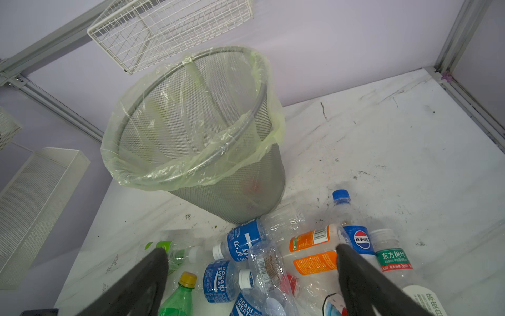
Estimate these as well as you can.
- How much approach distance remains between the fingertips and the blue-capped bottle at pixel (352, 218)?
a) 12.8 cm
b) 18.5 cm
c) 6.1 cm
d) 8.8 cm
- b
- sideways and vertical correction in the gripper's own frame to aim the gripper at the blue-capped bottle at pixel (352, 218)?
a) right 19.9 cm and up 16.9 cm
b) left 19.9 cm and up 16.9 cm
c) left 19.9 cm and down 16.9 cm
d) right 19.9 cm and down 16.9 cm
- d
